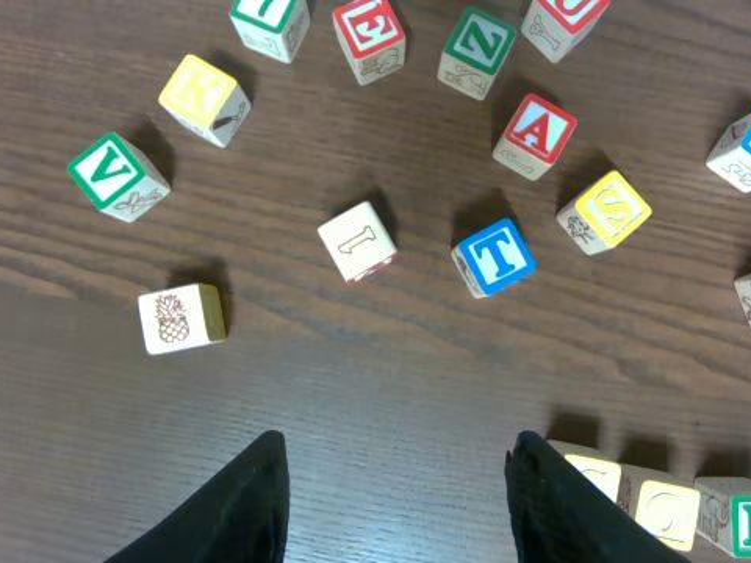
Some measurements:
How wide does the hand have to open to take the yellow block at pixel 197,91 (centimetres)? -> 2.9 cm
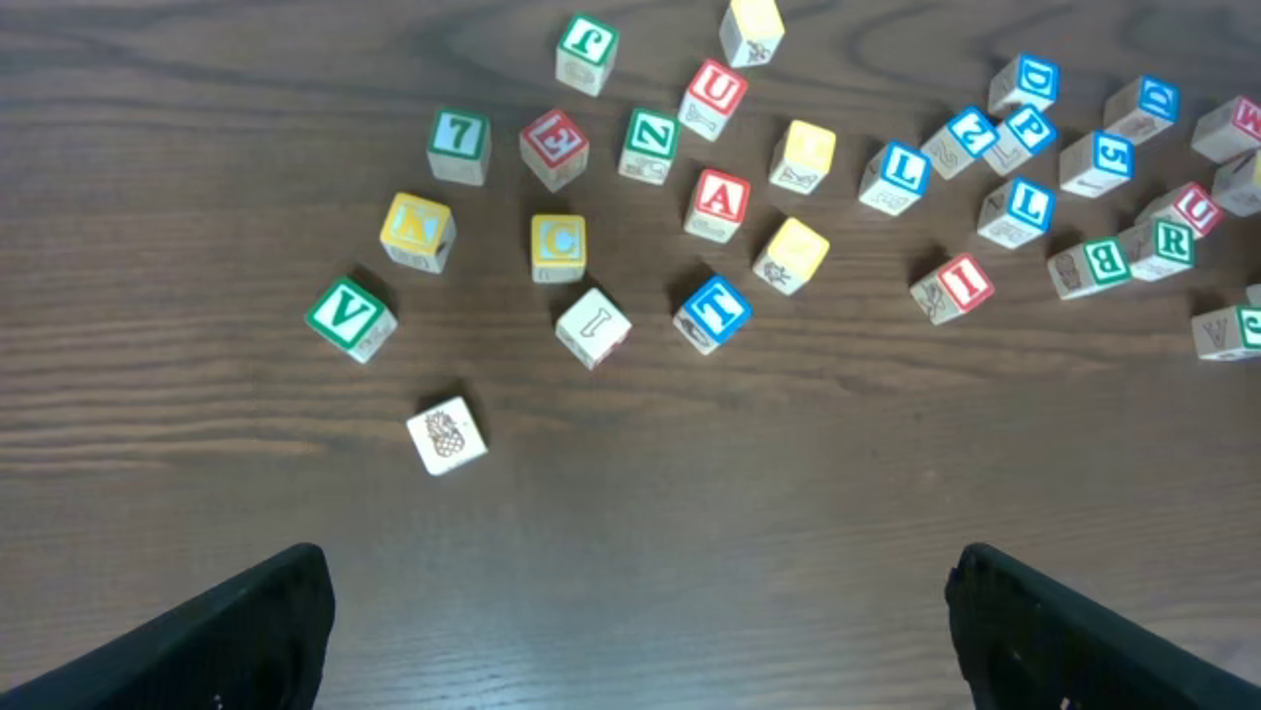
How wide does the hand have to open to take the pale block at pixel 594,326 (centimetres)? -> 3.4 cm
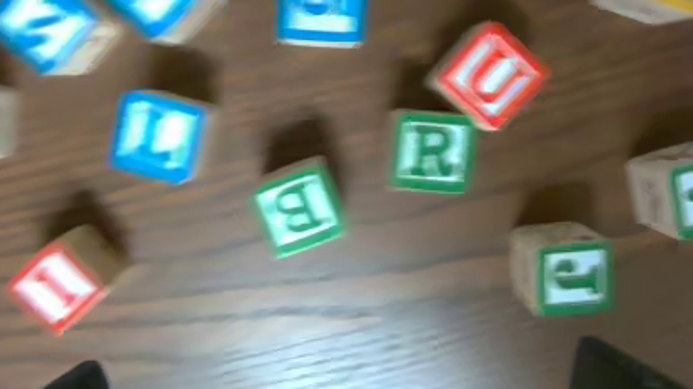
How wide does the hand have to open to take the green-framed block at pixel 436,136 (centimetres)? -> 3.1 cm
